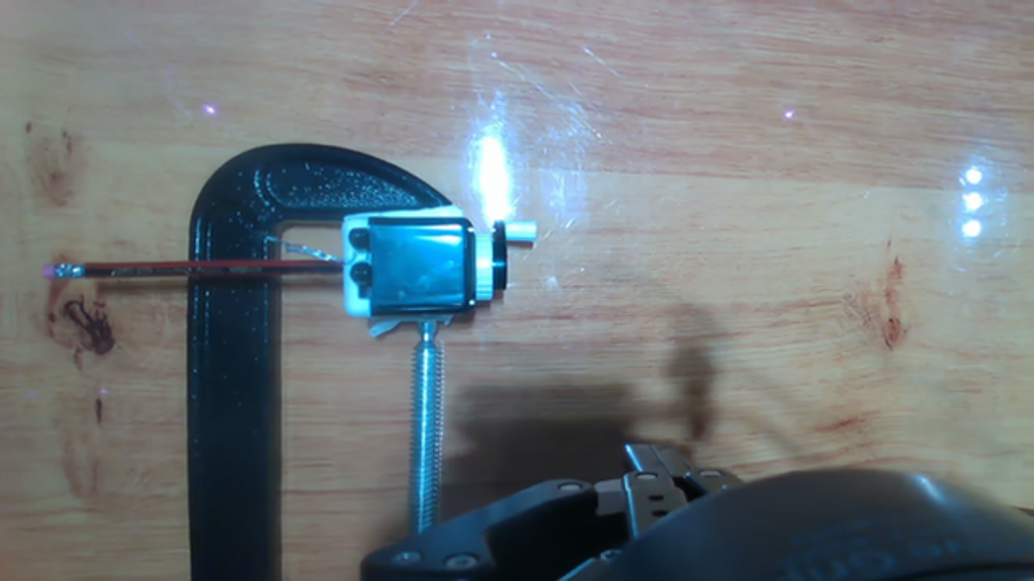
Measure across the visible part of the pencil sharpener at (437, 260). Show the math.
Physical span ≈ 7.7 cm
Edge pixels: (344, 265), (505, 258)
Apparent span = √((505 − 344)² + (265 − 258)²) = 161 px
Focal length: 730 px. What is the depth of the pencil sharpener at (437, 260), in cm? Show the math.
Depth = focal length × physical span / apparent span = 730 × 7.7 / 161 = 34.9 cm
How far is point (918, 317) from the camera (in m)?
0.423
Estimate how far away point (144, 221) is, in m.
0.401
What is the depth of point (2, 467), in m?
0.401
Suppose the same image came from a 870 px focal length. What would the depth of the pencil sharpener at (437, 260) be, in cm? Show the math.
Depth = focal length × physical span / apparent span = 870 × 7.7 / 161 = 41.6 cm
